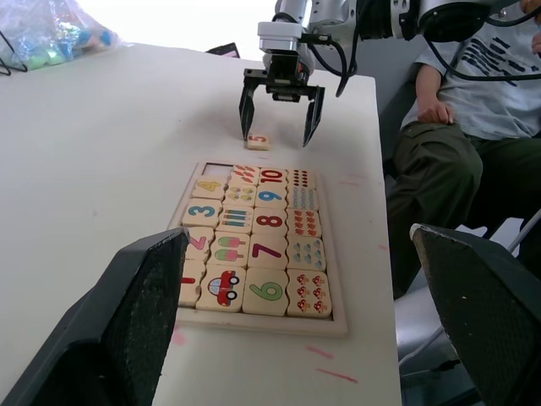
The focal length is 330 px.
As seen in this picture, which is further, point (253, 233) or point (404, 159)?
point (404, 159)

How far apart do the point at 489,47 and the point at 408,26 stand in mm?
793

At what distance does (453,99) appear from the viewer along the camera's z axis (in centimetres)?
102.3

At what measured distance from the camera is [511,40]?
0.932 meters

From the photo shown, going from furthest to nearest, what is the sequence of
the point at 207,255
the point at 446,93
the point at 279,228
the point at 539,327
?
the point at 446,93
the point at 279,228
the point at 207,255
the point at 539,327

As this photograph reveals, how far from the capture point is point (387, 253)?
268mm

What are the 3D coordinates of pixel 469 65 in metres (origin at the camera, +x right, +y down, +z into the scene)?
(0.589, -0.399, 0.972)

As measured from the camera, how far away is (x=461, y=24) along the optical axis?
0.341 m

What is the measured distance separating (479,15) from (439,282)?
1.185 ft

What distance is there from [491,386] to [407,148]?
95.2cm

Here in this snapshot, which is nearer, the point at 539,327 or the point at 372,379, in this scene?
the point at 539,327

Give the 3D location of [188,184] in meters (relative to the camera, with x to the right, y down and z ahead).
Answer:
(-0.076, -0.015, 0.313)

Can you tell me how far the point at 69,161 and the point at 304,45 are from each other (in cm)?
27.8

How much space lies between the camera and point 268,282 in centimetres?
22.1

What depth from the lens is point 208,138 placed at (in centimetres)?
40.4

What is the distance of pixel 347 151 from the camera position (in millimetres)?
415

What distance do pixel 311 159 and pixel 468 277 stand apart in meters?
0.319

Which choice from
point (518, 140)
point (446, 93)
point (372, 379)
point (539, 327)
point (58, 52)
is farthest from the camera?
point (446, 93)

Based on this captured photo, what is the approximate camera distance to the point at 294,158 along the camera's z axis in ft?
1.266

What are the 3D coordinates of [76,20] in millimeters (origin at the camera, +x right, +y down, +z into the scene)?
(-373, -348, 638)

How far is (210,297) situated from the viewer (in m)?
0.207

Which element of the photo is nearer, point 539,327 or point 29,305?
point 539,327

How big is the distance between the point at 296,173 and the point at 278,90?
0.127m
